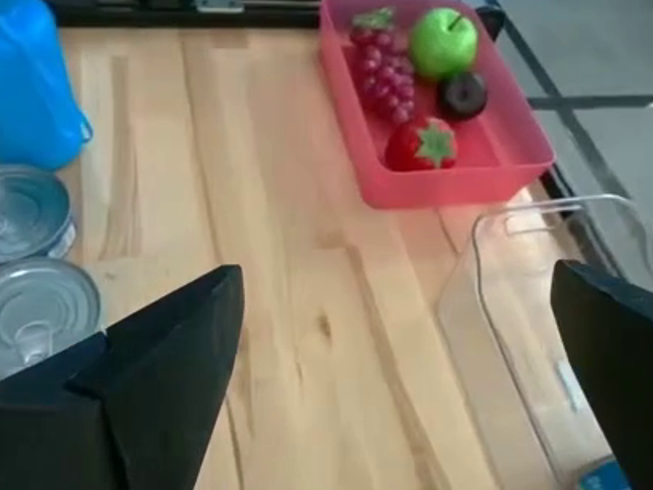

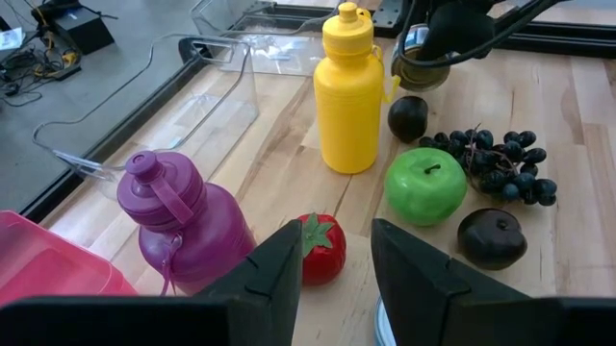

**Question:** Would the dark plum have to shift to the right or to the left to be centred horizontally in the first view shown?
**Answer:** left

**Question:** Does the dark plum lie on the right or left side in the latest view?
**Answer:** right

